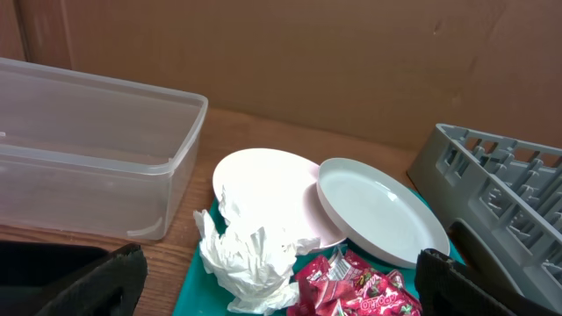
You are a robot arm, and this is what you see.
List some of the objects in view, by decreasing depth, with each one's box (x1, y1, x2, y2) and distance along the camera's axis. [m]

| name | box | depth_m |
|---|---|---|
| white round plate | [213, 148, 346, 249] | 0.403 |
| white round plate | [317, 158, 450, 269] | 0.390 |
| clear plastic bin | [0, 59, 208, 240] | 0.385 |
| gray dish rack | [407, 124, 562, 312] | 0.329 |
| teal tray | [173, 200, 464, 316] | 0.245 |
| red candy wrapper | [287, 248, 422, 316] | 0.241 |
| crumpled white tissue | [194, 188, 320, 315] | 0.226 |

